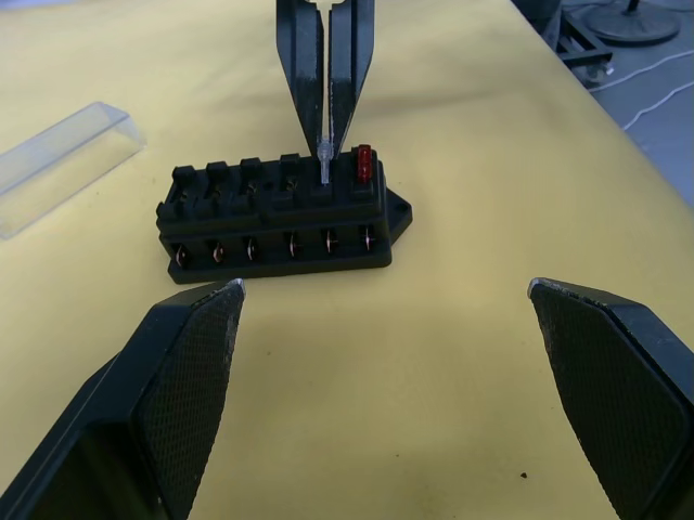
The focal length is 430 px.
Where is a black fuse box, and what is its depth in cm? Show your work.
Location: (254, 219)
Opposite edges: (157, 225), (407, 203)
Apparent span = √((407 − 157)² + (225 − 203)²) = 251 px
True span ≈ 9.9 cm
Depth = focal length × true span / apparent span = 430 × 9.9 / 251 = 17.0 cm
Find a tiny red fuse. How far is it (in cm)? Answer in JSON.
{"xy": [364, 170], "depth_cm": 15.5}
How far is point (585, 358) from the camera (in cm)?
7.9
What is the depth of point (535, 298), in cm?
9.9
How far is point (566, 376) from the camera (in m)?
0.09
